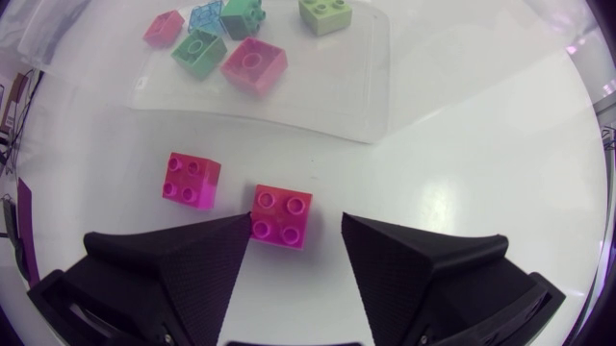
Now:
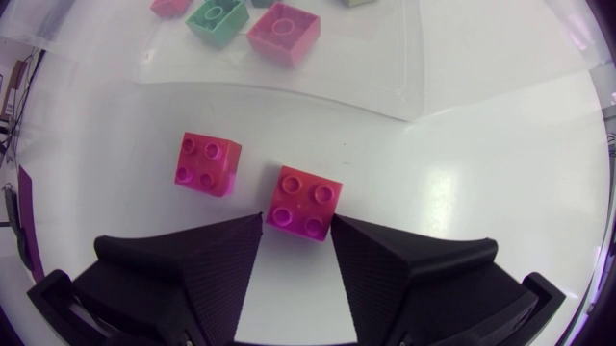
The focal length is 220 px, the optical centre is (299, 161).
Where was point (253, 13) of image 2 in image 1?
[230, 46]
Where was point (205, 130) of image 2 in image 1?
[189, 152]
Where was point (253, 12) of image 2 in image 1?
[230, 44]
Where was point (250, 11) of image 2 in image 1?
[228, 44]
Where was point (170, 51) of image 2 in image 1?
[160, 80]
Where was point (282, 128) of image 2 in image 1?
[255, 150]
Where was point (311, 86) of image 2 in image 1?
[280, 111]
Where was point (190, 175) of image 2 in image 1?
[174, 190]
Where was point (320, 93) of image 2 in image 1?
[288, 118]
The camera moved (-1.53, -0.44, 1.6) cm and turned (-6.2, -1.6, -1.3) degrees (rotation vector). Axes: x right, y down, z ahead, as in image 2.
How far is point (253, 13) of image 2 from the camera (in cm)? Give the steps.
Match in image 1: (230, 46)
Lens distortion: too large to triangulate
Estimated depth: about 13.7 cm
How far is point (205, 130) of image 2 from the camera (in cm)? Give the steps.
Match in image 1: (189, 152)
Lens distortion: too large to triangulate
Estimated depth: about 13.4 cm
